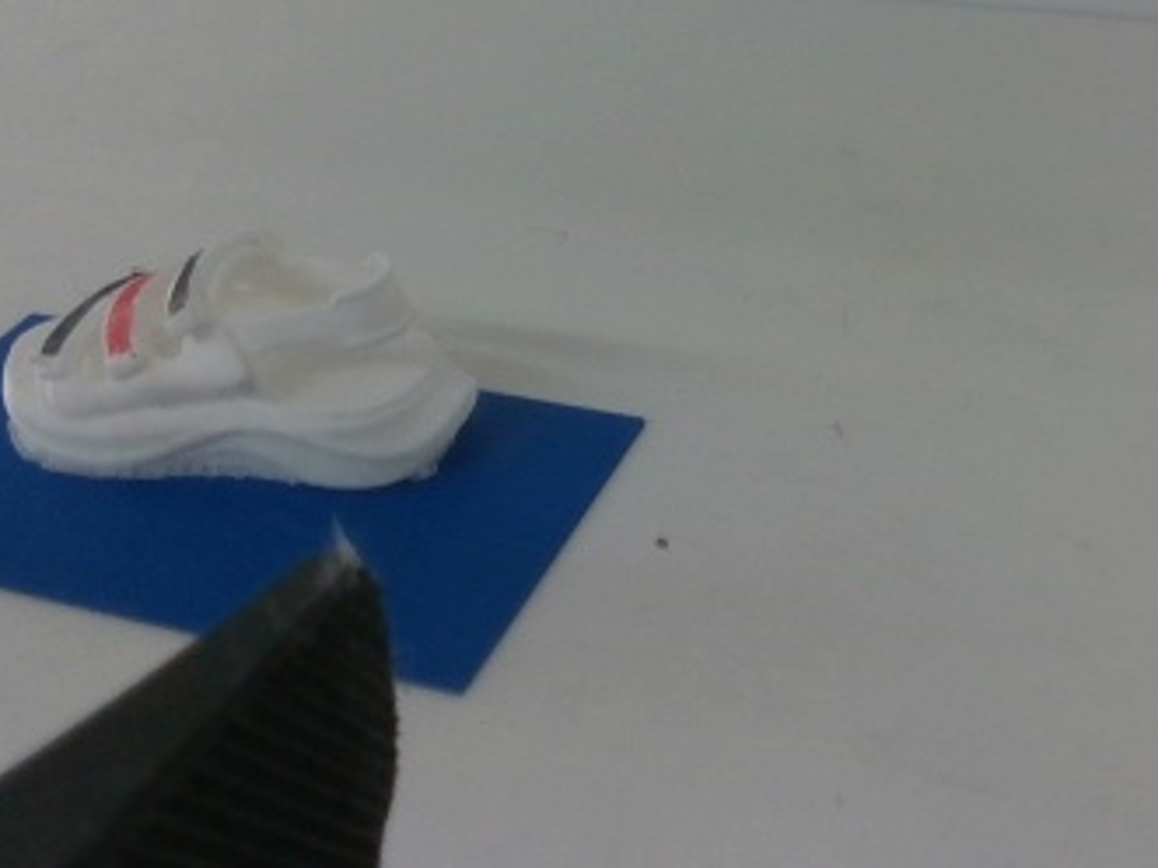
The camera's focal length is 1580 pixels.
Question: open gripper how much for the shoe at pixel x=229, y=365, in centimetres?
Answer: 6.0

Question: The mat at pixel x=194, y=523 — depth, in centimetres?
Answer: 38.4

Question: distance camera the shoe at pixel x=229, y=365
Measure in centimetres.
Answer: 37.6

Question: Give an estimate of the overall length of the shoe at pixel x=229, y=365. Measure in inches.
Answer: 4.4

